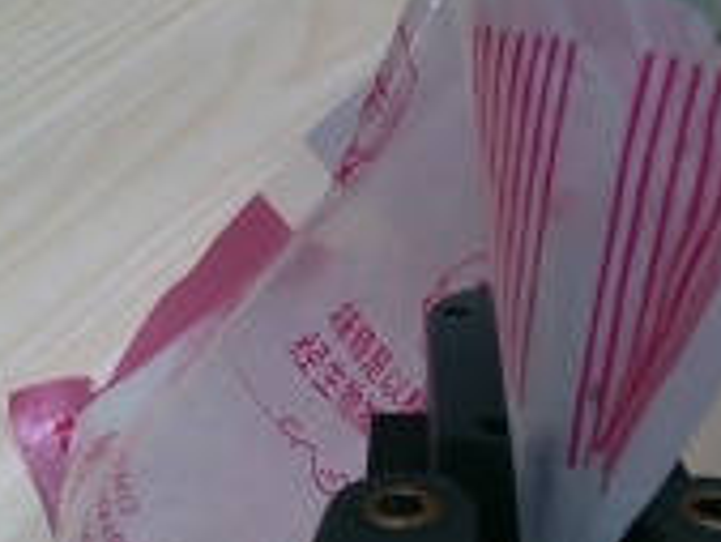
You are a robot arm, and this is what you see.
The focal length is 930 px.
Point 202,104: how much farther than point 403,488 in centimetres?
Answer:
22.1 cm.
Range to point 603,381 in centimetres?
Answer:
7.6 cm.
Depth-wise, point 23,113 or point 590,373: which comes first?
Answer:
Point 590,373.
